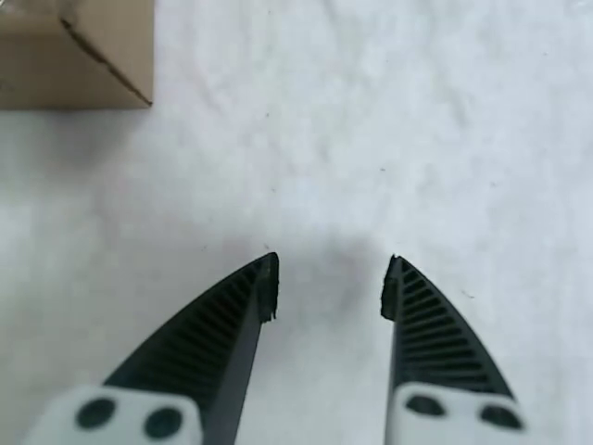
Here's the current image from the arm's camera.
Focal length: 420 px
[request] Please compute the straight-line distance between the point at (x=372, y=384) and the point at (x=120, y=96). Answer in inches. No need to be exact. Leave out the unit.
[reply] 5
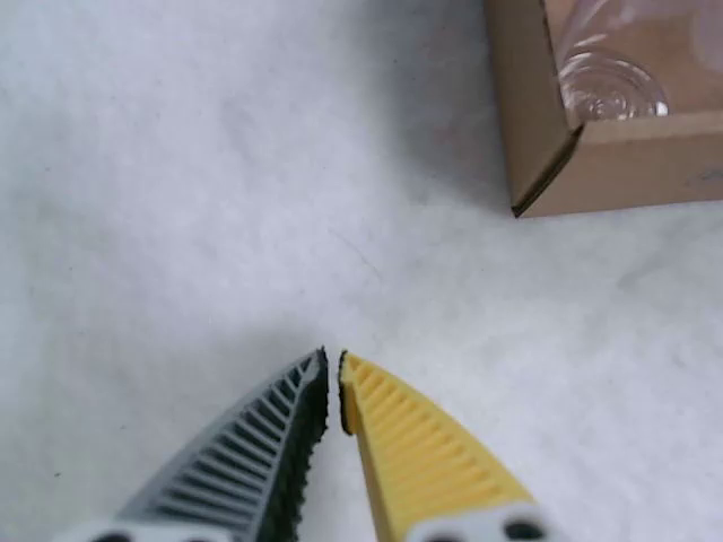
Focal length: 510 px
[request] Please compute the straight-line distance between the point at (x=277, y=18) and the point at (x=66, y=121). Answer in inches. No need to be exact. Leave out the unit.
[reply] 3
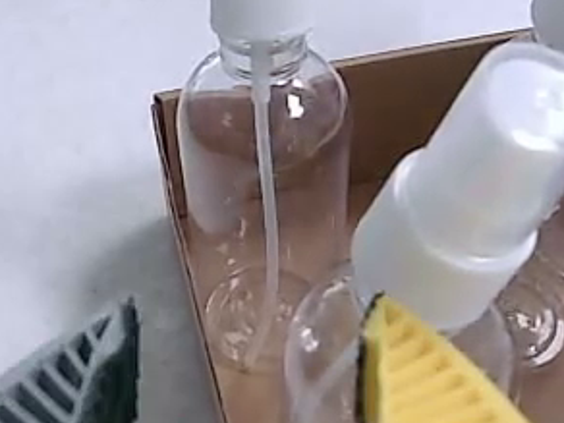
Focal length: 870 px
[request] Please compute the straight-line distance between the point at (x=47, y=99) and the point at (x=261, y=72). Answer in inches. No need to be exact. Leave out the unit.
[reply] 7
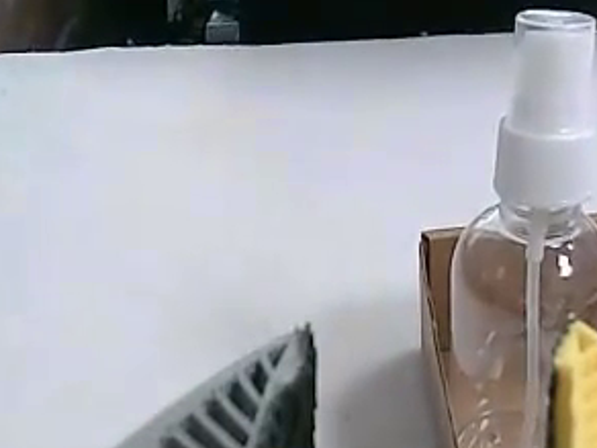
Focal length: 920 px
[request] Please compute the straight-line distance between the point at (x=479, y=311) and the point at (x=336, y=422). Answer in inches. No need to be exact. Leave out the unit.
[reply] 4
